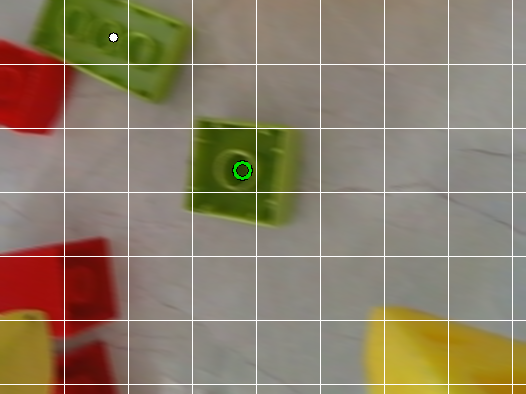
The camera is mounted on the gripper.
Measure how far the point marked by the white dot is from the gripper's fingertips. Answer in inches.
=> The gap between the jaw tips and the point marked by the white dot is about 6.1 inches.
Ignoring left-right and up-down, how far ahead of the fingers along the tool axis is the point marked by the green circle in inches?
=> Projected onto the approach axis, the distance from the fingertips to the point marked by the green circle comes to 3.9 inches.
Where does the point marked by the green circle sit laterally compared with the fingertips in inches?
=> With respect to the gripper tips, the lateral displacement of the point marked by the green circle is 0.5 inches right.
